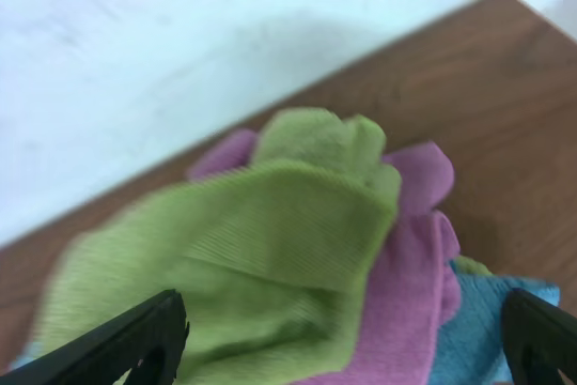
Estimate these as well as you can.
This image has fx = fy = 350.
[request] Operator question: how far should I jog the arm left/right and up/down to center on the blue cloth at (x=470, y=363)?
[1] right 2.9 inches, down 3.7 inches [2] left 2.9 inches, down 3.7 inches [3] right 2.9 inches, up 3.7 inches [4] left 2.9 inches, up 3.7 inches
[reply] [1] right 2.9 inches, down 3.7 inches
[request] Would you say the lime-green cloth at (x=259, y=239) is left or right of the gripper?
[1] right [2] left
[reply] [2] left
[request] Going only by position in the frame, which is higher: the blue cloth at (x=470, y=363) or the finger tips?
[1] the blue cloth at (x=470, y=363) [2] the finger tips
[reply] [2] the finger tips
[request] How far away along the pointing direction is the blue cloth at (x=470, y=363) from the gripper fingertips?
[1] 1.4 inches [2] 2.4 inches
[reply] [2] 2.4 inches
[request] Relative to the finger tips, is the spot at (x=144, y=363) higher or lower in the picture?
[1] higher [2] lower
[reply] [2] lower
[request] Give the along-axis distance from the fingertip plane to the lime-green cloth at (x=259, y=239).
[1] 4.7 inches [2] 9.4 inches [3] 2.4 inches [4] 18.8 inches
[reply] [3] 2.4 inches
